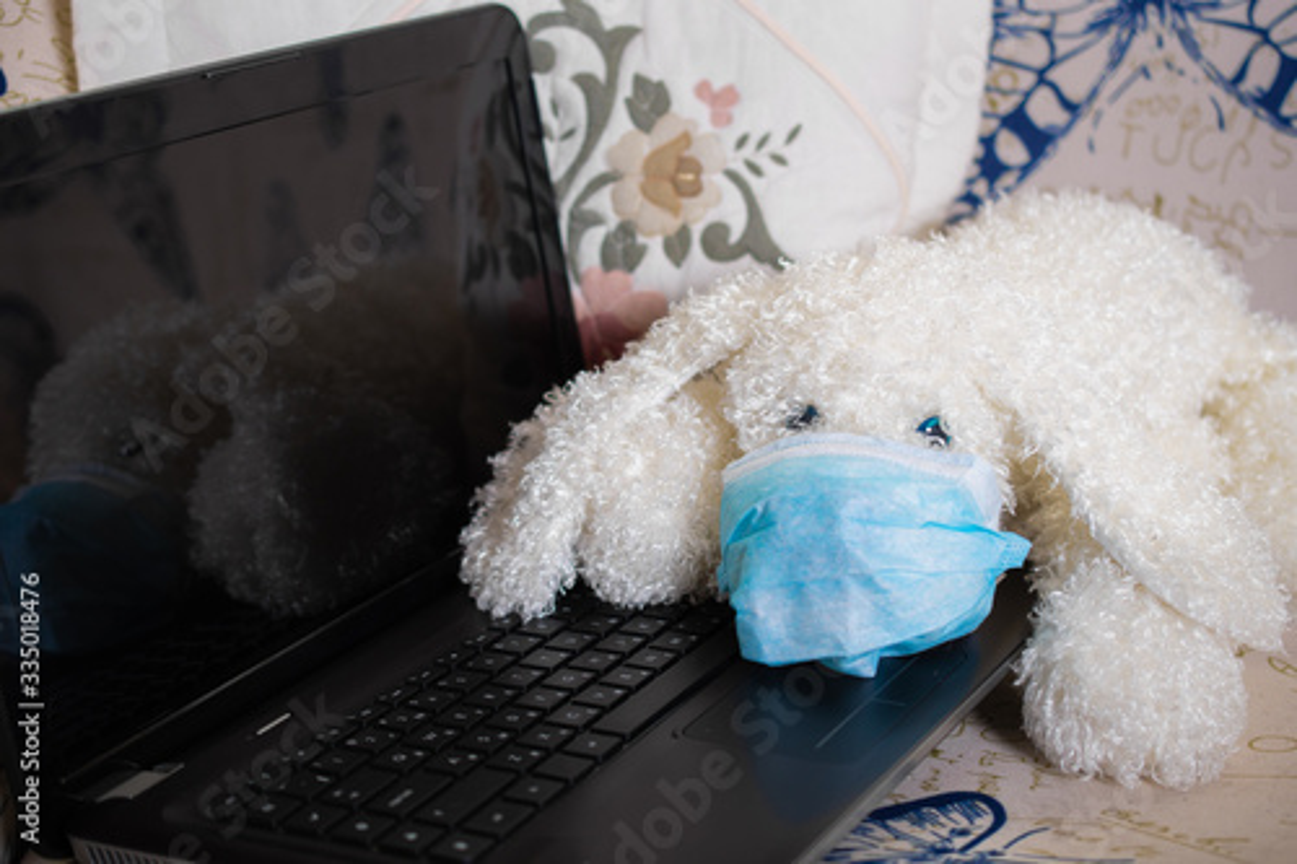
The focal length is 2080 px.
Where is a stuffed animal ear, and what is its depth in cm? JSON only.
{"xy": [603, 452], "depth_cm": 103.7}
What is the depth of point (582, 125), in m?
1.26
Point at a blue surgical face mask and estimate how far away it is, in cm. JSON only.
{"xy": [859, 548], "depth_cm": 95.1}
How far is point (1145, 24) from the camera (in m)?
1.24
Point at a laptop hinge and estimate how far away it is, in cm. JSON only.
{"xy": [136, 782], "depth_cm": 93.5}
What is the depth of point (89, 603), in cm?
92.9
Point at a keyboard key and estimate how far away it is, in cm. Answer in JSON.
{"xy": [667, 686], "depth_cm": 97.3}
